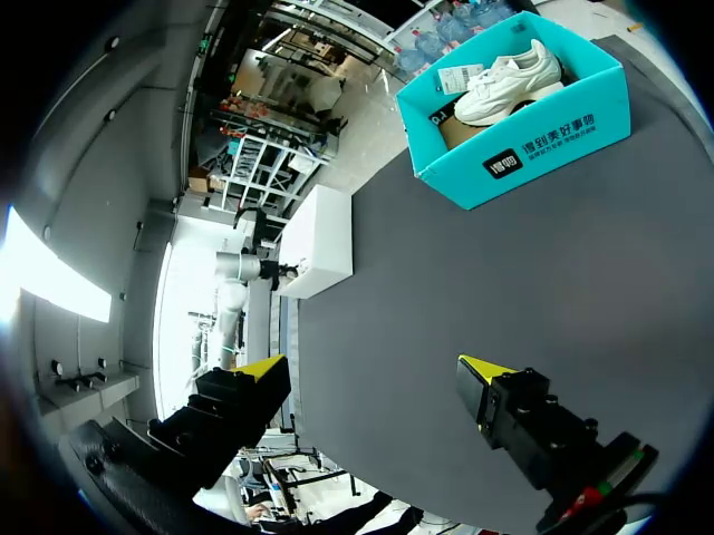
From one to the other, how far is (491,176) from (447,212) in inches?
6.07

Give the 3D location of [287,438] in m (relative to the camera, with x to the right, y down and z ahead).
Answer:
(-0.854, 1.622, 1.781)

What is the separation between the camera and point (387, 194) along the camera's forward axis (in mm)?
654

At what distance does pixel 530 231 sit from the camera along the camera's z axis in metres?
0.325

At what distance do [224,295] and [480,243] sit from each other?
821 mm

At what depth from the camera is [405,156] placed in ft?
2.016

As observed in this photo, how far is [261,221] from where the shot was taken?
3.415 metres

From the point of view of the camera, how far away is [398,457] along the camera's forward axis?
446mm

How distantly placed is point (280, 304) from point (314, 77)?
487.6 centimetres

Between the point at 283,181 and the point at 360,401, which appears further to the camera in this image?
the point at 283,181

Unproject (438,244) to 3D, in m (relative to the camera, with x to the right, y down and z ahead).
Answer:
(0.138, -0.063, 0.483)

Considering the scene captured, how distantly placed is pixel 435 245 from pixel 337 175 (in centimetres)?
283.0

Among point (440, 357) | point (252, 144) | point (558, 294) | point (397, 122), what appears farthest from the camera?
point (252, 144)

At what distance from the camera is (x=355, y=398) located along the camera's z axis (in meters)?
0.621

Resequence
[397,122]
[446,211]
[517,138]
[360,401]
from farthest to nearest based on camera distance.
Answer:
[397,122]
[360,401]
[446,211]
[517,138]

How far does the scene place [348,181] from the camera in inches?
103.37

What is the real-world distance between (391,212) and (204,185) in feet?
15.502

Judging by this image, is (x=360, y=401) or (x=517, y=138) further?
(x=360, y=401)

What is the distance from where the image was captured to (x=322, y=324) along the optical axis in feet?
2.757

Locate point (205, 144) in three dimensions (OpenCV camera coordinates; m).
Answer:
(-2.412, -1.869, 2.328)

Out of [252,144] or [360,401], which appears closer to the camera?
[360,401]

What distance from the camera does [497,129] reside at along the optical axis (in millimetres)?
235

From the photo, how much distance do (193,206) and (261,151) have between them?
2260 mm
